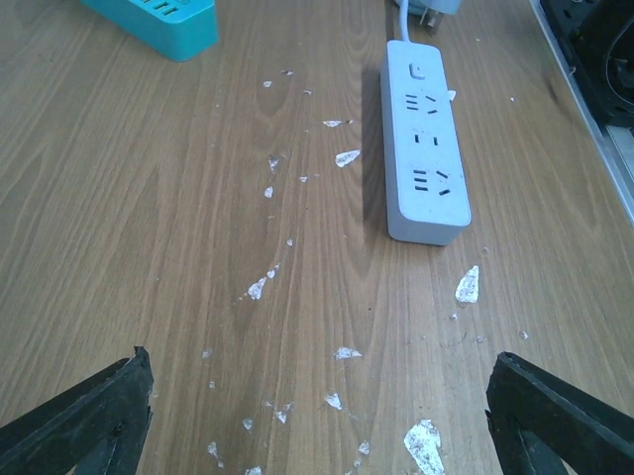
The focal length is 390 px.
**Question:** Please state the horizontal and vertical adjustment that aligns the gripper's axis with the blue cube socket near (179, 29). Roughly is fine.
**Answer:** left 4 inches and up 4 inches

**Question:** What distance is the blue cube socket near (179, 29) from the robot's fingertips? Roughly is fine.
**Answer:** roughly 11 inches

